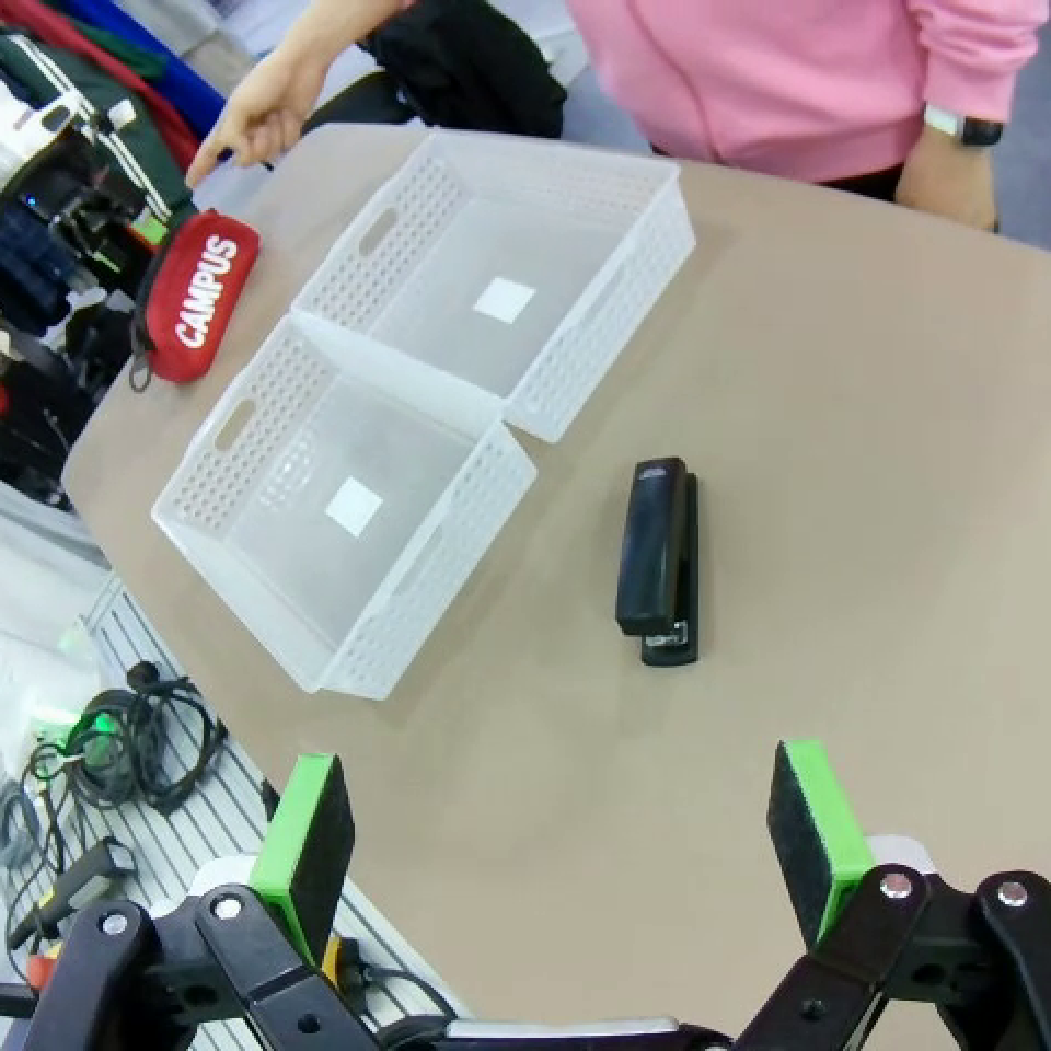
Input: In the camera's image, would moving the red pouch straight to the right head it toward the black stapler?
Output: Yes.
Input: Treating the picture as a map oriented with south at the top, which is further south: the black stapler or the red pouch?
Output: The red pouch.
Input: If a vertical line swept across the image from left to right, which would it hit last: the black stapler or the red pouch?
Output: The black stapler.
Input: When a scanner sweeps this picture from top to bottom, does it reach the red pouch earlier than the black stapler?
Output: Yes.
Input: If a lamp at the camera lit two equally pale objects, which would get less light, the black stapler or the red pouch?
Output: The red pouch.
